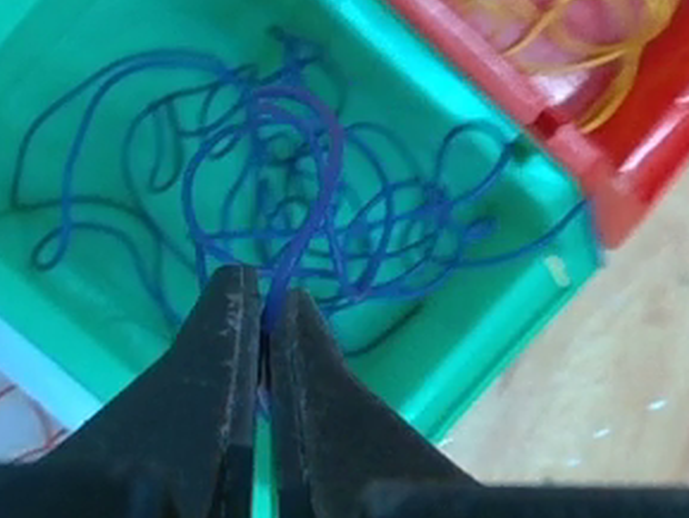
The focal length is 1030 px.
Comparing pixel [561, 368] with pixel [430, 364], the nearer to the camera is pixel [430, 364].
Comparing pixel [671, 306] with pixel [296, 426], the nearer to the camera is pixel [296, 426].
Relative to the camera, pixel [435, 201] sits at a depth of 33.4cm.
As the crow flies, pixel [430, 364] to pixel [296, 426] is 21.9cm.
